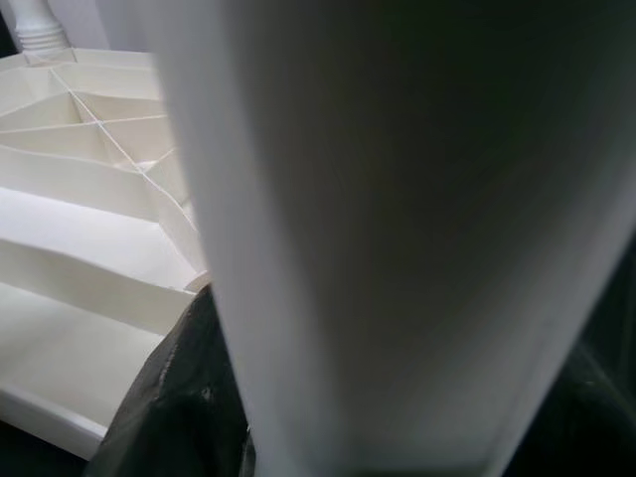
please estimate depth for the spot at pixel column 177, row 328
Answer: 0.068 meters.
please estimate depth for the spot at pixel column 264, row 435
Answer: 0.063 meters.
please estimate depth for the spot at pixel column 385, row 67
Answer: 0.044 meters.
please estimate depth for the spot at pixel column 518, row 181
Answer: 0.050 meters.
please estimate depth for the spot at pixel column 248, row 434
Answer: 0.065 meters.
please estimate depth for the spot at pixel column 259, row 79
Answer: 0.048 meters.
